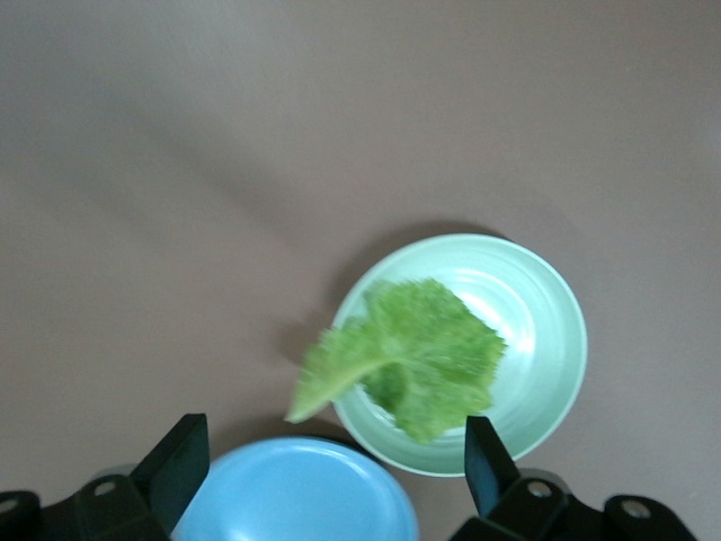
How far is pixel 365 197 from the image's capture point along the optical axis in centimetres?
32.9

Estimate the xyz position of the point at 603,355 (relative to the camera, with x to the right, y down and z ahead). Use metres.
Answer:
(0.203, 0.068, 0.368)

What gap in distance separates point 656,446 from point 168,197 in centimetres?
46.5

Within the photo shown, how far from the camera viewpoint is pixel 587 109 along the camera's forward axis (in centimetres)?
32.3

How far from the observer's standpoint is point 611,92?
0.32 metres

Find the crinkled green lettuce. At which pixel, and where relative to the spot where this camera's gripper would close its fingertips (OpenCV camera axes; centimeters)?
(415, 354), offset (4.9, -0.2, 17.1)

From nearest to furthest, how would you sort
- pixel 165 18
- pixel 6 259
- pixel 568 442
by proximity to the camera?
1. pixel 165 18
2. pixel 6 259
3. pixel 568 442

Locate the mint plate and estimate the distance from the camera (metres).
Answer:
[541, 327], 0.347 metres

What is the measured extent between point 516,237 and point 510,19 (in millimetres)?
156

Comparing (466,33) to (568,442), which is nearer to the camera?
(466,33)

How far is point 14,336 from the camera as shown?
0.34m

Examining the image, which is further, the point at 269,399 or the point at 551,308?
the point at 269,399

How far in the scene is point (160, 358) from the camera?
0.35 meters

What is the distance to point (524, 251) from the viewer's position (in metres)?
0.31

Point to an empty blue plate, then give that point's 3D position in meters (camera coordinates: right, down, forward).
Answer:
(295, 497), at (-0.059, 0.192, 0.376)

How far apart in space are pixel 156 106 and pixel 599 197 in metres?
0.34

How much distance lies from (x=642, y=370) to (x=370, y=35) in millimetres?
350

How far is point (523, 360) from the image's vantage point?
35.7cm

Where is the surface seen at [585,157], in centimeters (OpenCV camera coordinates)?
(16.8, -9.0, 33.0)

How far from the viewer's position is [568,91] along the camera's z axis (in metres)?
0.32
